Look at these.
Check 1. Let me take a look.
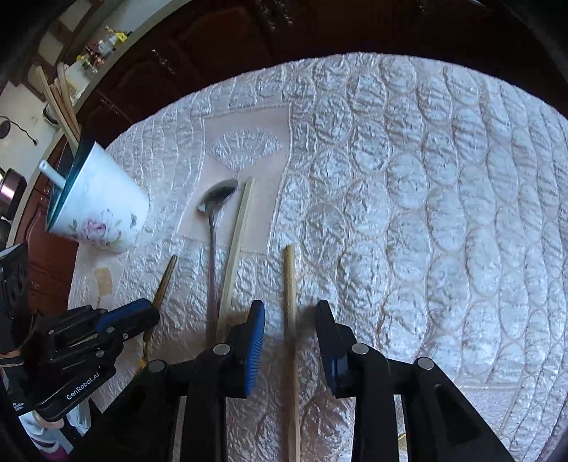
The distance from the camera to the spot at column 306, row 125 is 15.6 centimeters.
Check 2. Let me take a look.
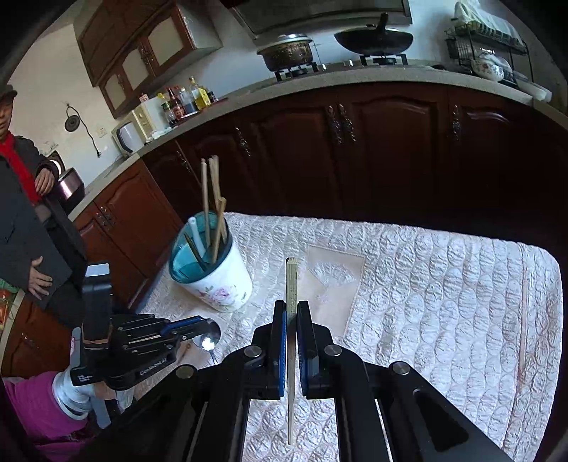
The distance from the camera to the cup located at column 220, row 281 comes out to 31.1 centimeters.
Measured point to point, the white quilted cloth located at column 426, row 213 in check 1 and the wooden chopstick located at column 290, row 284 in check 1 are 10.1 centimeters apart.
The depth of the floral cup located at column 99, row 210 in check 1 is 16.3 centimeters.
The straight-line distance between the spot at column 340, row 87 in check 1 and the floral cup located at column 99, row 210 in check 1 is 25.4 centimeters.
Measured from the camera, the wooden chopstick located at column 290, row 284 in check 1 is 13.8 centimeters away.
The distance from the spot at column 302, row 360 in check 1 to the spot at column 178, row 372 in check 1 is 7.7 centimeters.
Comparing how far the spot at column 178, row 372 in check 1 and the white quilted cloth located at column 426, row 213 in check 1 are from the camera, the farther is the white quilted cloth located at column 426, row 213 in check 1.
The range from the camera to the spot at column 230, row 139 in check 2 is 85.3 centimeters.
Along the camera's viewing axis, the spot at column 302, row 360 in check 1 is 12.0 centimeters out.
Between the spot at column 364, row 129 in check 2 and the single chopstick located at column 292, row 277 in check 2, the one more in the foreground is the single chopstick located at column 292, row 277 in check 2.
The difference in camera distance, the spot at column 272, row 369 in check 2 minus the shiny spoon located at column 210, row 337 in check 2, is -19.1 centimeters.
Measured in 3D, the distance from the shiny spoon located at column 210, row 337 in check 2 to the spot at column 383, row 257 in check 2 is 27.5 centimeters.
